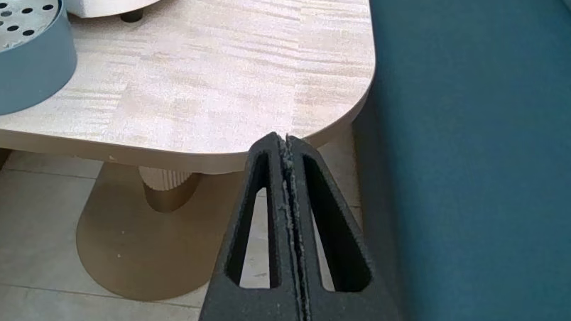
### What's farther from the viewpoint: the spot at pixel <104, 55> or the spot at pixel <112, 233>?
the spot at pixel <112, 233>

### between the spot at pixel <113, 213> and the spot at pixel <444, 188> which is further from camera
the spot at pixel <113, 213>

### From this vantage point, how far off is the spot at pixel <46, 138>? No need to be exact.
~31 cm

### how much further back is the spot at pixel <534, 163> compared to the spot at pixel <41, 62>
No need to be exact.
~48 cm

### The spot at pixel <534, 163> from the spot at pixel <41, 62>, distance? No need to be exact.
~76 cm

